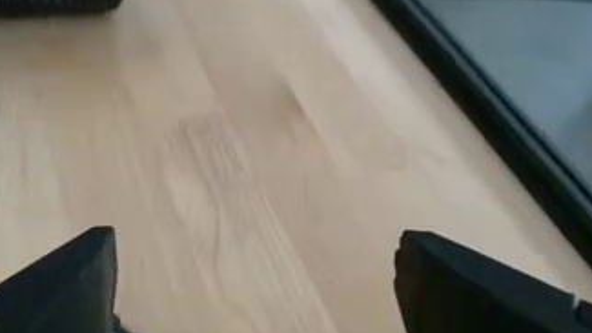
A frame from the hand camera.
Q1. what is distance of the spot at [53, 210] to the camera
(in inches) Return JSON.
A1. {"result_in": 8.7}

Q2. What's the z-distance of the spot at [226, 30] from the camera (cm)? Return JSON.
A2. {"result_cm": 34.7}

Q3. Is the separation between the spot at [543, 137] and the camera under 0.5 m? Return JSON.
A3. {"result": true}

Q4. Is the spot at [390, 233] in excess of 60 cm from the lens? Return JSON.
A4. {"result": false}

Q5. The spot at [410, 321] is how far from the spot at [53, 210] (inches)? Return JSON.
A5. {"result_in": 6.5}

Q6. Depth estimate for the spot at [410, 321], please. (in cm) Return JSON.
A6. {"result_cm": 10.3}

